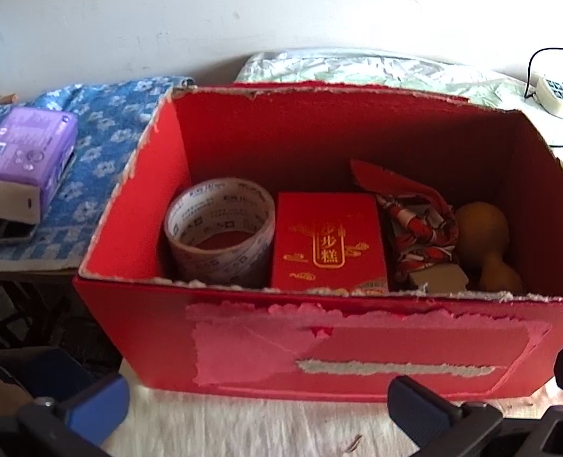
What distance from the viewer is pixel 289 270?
10.42 inches

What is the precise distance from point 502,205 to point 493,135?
0.064m

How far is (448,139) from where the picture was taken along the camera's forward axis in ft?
0.984

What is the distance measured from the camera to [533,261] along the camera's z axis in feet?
0.848

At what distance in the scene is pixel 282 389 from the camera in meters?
0.231

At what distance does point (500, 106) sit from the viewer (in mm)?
534

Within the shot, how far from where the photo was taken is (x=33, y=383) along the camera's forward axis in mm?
653

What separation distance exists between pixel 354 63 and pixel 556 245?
1.555 feet

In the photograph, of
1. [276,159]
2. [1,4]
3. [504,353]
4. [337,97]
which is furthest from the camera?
[1,4]

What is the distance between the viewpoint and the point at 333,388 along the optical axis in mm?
225

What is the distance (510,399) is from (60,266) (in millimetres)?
411

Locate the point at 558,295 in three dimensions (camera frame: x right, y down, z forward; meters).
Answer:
(0.190, 0.039, 0.220)

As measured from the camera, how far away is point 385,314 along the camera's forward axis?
15.7 cm

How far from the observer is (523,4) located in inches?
20.21

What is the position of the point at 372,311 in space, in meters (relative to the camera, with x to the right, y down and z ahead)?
(0.037, 0.033, 0.157)

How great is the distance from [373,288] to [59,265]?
294 millimetres

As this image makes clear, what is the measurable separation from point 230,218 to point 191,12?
47.2 cm

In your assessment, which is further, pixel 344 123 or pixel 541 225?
pixel 344 123

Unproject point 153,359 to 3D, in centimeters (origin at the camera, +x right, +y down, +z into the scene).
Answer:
(-7.3, 7.4, 21.1)

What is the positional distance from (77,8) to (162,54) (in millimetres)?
198

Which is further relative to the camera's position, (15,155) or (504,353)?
(15,155)

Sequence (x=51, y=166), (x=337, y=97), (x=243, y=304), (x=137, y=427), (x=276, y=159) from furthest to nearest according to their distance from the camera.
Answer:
(x=51, y=166), (x=276, y=159), (x=337, y=97), (x=137, y=427), (x=243, y=304)
